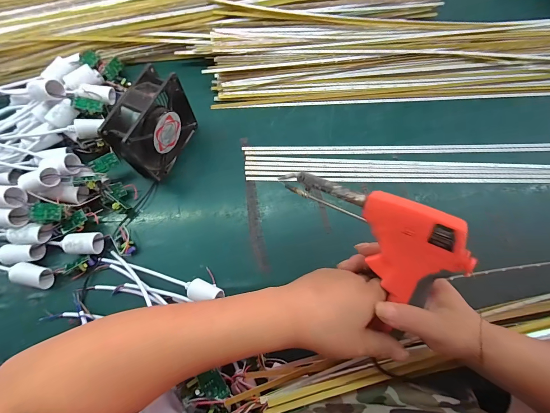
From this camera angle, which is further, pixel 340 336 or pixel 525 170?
pixel 525 170

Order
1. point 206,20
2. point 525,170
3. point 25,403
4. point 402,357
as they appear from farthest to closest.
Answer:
point 206,20 → point 525,170 → point 402,357 → point 25,403

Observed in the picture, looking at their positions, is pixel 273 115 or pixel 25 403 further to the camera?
pixel 273 115

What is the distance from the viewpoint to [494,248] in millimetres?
488

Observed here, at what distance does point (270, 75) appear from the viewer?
48.6 centimetres

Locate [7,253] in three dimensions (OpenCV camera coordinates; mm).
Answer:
(-363, 64, 373)

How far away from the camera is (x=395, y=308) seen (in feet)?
0.81

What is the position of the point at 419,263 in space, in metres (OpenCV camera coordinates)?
(0.126, 0.050, 0.241)

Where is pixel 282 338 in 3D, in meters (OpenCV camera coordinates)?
(0.006, 0.107, 0.223)

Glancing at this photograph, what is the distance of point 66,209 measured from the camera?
0.39 metres

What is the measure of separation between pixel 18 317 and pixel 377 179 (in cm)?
55.1

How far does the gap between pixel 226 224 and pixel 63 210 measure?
0.732ft

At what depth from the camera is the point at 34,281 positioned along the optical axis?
1.180 ft

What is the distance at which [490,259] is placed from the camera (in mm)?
502

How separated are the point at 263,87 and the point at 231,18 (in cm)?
14.1

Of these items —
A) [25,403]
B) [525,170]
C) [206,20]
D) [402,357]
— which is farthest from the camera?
[206,20]

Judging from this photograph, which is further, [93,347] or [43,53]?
[43,53]

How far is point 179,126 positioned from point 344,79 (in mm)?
298

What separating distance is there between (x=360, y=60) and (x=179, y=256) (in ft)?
1.47

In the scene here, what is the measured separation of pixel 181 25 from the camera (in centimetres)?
49.3

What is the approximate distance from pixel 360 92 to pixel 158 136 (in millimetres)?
347

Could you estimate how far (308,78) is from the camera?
0.49m

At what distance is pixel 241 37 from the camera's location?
47.3 centimetres
